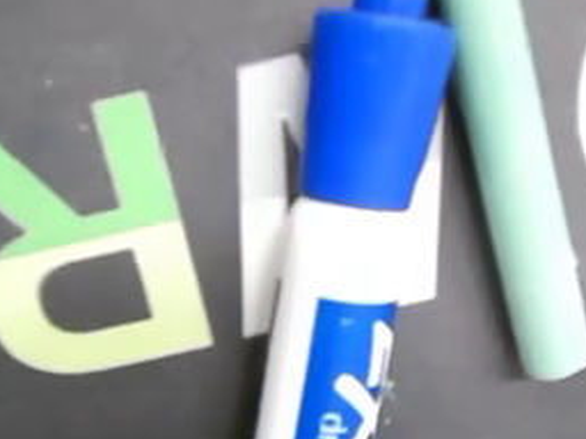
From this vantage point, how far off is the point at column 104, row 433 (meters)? about 0.123 m
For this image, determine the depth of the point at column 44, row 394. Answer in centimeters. about 12.2 cm
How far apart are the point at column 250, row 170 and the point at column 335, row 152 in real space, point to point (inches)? about 0.8 in
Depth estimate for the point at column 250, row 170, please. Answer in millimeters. about 116 mm
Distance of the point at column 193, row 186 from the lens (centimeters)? about 11.7 cm
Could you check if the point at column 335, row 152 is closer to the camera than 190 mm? yes
